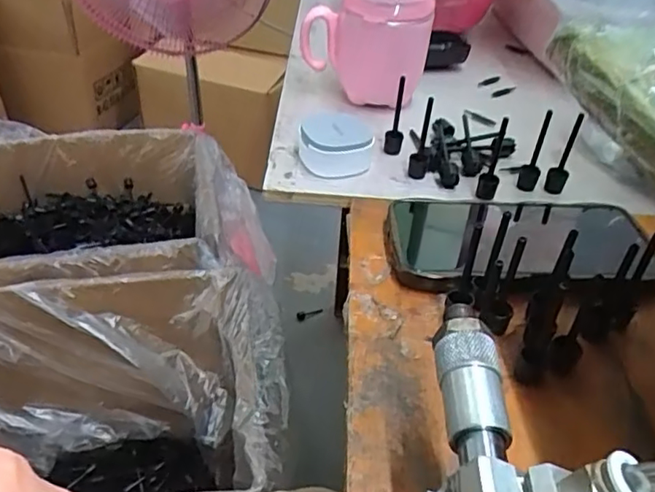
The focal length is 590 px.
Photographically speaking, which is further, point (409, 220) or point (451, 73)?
point (451, 73)

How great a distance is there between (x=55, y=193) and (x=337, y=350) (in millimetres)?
609

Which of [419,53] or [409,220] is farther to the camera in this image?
[419,53]

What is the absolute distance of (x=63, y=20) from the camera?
1622 mm

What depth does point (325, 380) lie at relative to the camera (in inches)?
45.49

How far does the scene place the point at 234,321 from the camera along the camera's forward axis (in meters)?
0.695

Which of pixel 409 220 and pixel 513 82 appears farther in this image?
pixel 513 82

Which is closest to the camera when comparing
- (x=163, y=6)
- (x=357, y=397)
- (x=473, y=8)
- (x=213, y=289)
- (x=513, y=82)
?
(x=357, y=397)

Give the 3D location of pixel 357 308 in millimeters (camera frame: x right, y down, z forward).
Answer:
(17, 36, 336)

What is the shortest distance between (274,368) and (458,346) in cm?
42.2

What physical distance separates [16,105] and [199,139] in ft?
3.681

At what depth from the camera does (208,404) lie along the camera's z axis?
2.457ft

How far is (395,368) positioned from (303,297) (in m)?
1.043

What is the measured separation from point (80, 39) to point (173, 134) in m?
0.899

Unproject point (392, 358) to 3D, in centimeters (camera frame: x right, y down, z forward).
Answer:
(3.4, 5.9, 30.9)

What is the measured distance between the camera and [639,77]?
0.804 feet

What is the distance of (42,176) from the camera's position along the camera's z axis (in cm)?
100.8

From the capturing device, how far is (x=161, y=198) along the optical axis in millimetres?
1039

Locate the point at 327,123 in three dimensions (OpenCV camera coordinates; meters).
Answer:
(0.000, -0.094, 0.447)

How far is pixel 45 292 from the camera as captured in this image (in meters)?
0.701

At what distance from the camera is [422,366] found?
1.003 ft

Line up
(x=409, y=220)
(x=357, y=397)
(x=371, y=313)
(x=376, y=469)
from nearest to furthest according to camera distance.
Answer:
(x=376, y=469) < (x=357, y=397) < (x=371, y=313) < (x=409, y=220)

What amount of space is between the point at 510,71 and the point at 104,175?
71.7cm
